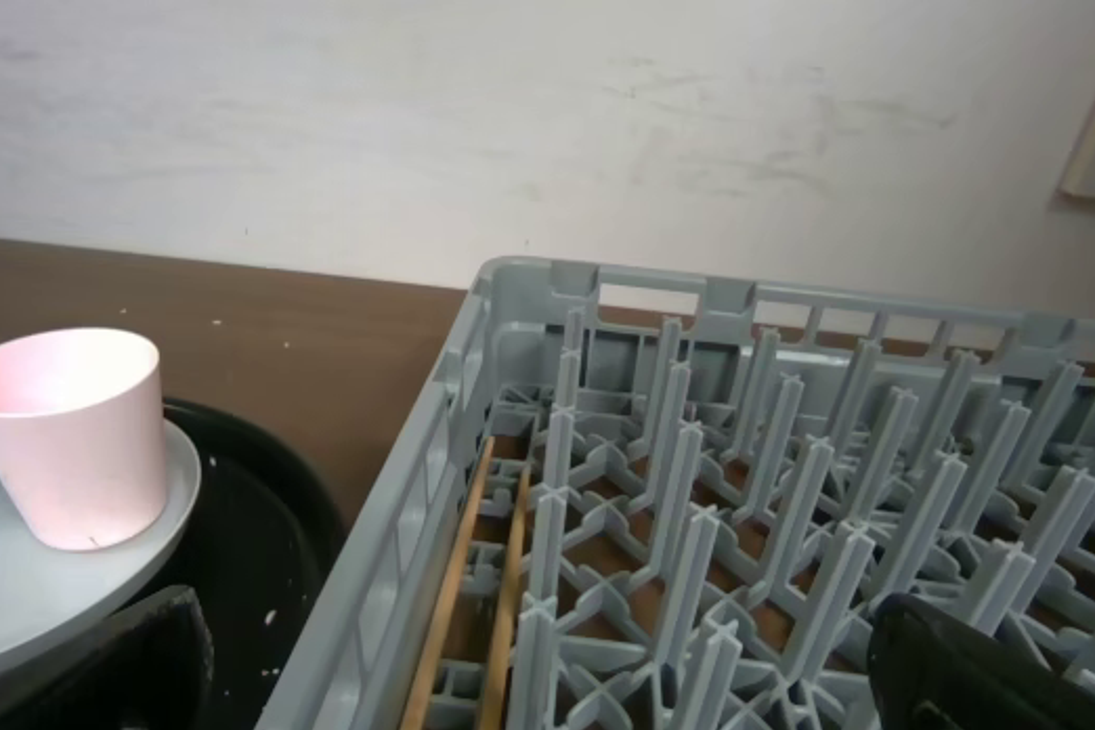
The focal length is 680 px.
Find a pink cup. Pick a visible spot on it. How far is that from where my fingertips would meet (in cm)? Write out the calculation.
Where the fingertips would meet: at (527, 625), depth ≈ 9.5 cm
Pink cup: at (95, 420), depth ≈ 27.5 cm
Forward = object depth − fingertip depth = 27.5 − 9.5 = 18.0 cm
Right of the fingertips ≈ -17.6 cm
Down from the fingertips ≈ -1.6 cm
Distance = √(forward² + right² + down²) = √(18.0² + (-17.6)² + (-1.6)²) = 25.2 cm
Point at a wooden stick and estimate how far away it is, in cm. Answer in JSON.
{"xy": [416, 710], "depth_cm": 24.3}
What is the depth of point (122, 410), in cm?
28.5
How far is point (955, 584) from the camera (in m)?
0.320
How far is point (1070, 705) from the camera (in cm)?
6.4
